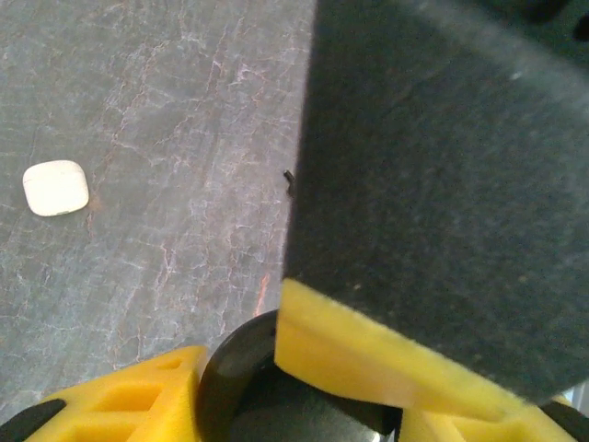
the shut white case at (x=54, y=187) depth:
0.297 m
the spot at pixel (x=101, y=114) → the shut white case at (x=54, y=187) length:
0.089 m
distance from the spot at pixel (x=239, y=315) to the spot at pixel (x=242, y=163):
0.149 m
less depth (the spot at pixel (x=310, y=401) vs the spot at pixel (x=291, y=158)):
the spot at pixel (x=310, y=401)
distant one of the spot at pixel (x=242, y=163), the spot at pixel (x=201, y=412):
the spot at pixel (x=242, y=163)
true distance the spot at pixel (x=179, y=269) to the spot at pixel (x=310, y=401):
0.266 m
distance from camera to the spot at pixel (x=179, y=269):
0.320 m
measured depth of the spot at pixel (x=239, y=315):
0.322 m
